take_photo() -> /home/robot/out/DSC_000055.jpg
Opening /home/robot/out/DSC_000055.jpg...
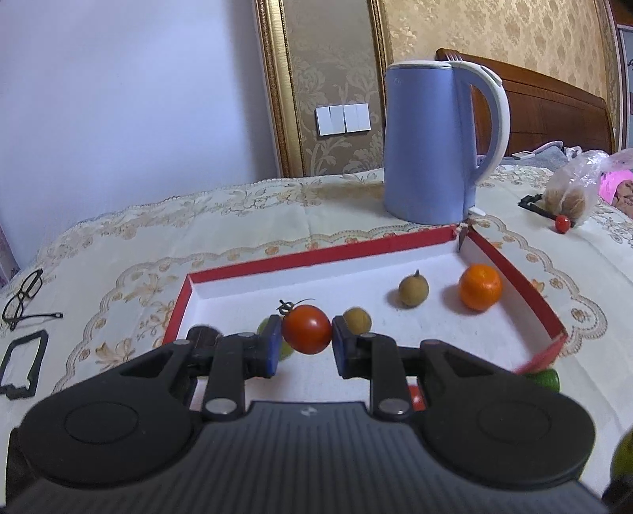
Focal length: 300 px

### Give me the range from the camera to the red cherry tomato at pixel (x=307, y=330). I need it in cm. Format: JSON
{"estimate_cm": 13.5}

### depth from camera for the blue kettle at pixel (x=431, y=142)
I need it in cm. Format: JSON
{"estimate_cm": 35.0}

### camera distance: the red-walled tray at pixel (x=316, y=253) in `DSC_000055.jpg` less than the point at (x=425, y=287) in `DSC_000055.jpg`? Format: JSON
{"estimate": false}

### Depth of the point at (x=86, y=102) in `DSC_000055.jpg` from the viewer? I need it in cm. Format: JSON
{"estimate_cm": 68.6}

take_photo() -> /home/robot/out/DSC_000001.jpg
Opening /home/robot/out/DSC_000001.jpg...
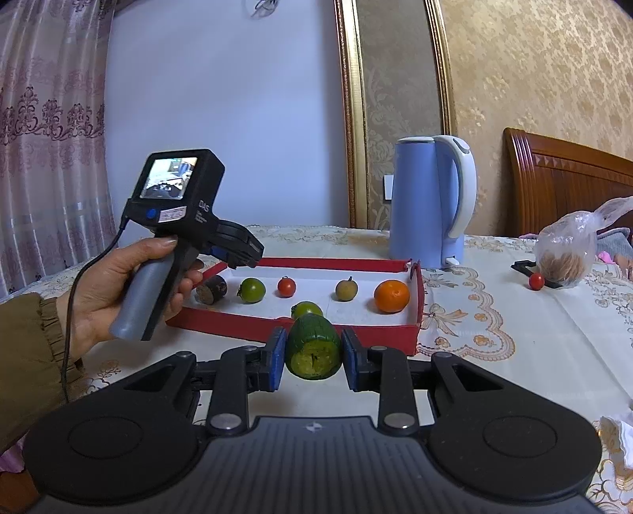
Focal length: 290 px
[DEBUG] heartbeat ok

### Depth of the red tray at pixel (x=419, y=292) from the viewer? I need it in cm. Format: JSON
{"estimate_cm": 33.9}

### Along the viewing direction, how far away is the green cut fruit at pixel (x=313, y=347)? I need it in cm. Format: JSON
{"estimate_cm": 11.8}

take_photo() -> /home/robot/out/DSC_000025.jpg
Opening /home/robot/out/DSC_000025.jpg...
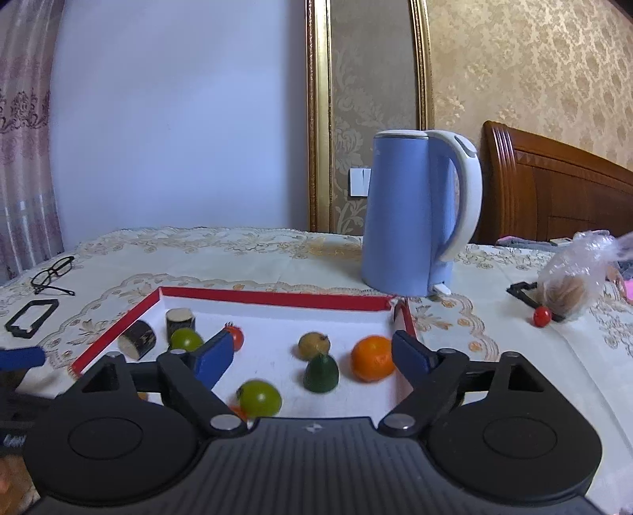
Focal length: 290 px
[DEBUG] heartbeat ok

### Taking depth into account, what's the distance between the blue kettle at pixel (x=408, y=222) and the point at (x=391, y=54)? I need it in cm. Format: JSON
{"estimate_cm": 75.2}

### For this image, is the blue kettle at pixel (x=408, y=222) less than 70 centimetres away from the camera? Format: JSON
{"estimate": true}

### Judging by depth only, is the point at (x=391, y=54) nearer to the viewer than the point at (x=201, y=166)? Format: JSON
{"estimate": true}

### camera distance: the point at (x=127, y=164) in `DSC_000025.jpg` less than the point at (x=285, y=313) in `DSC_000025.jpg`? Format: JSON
{"estimate": false}

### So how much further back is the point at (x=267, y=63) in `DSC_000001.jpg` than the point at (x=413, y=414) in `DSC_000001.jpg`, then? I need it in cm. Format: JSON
{"estimate_cm": 95.4}

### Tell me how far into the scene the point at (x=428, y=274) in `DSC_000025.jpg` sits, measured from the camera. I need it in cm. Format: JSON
{"estimate_cm": 39.9}

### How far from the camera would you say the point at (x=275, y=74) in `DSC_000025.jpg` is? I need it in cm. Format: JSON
{"estimate_cm": 87.5}

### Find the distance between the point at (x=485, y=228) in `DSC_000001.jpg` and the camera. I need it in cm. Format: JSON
{"estimate_cm": 104.7}

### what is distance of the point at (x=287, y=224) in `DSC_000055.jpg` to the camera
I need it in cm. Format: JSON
{"estimate_cm": 45.4}

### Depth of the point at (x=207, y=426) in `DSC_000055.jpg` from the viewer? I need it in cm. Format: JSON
{"estimate_cm": 5.2}

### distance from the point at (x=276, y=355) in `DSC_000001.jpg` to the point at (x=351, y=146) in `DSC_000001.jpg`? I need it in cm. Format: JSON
{"estimate_cm": 100.2}

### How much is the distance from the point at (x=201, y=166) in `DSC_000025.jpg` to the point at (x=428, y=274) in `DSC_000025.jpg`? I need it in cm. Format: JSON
{"estimate_cm": 90.5}

